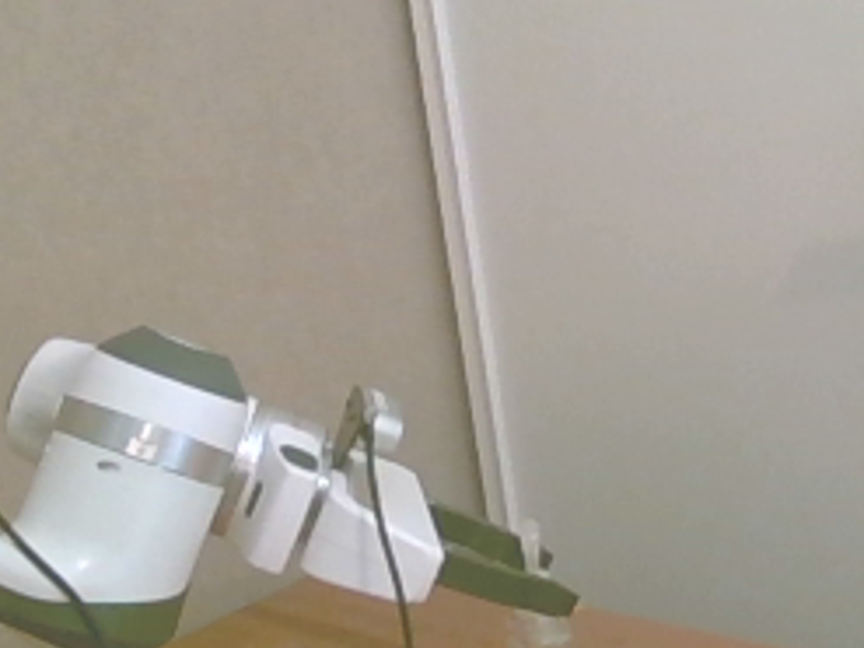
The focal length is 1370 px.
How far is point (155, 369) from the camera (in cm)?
71.8
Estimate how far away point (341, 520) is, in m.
0.779
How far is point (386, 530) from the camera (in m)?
0.780
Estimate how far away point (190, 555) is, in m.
0.740
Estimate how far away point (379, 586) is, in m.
0.784
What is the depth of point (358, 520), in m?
0.778
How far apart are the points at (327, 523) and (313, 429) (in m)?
0.089
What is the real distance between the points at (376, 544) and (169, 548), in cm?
11.6
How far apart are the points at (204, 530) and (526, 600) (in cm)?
20.9
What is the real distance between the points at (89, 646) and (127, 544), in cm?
5.5
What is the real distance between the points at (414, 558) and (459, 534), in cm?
14.9
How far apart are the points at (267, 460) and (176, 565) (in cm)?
10.2
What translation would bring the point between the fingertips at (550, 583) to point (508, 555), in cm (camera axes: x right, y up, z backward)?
-2.9, 1.5, -3.3
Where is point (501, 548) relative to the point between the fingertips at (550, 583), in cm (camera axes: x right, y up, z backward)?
-3.4, 2.0, -3.1
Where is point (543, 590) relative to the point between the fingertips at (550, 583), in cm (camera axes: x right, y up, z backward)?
-0.4, 0.2, 5.3
